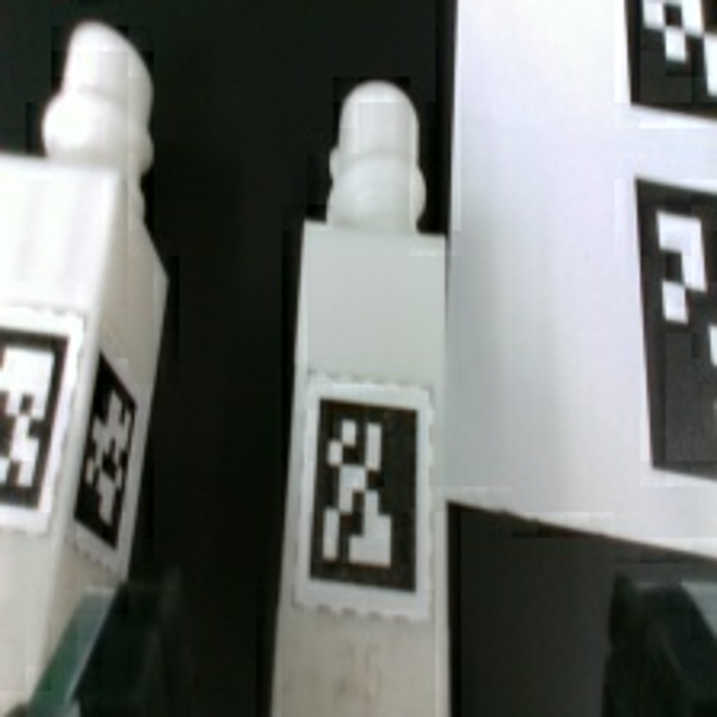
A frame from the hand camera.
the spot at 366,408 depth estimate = 99 mm
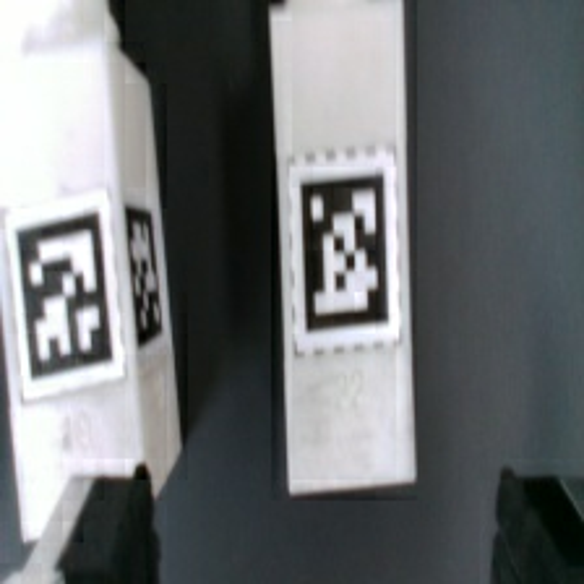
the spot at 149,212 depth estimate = 114 mm
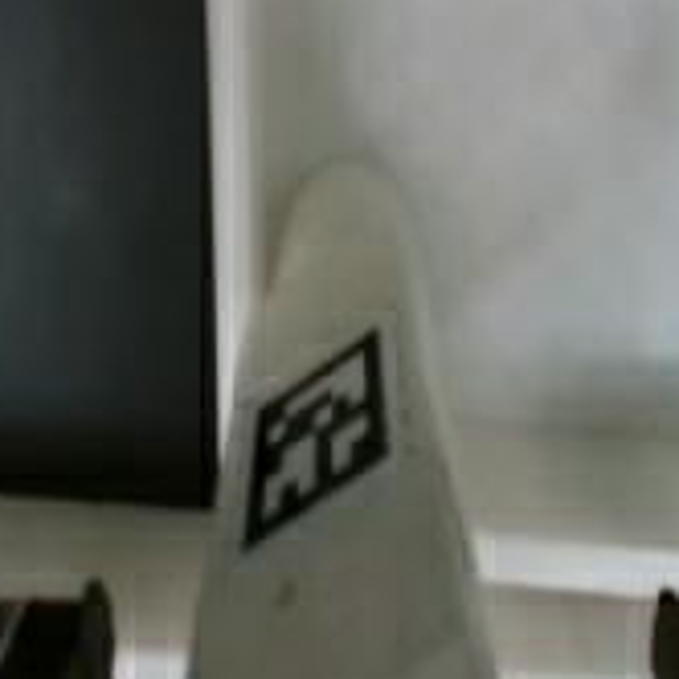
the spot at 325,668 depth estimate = 68 mm
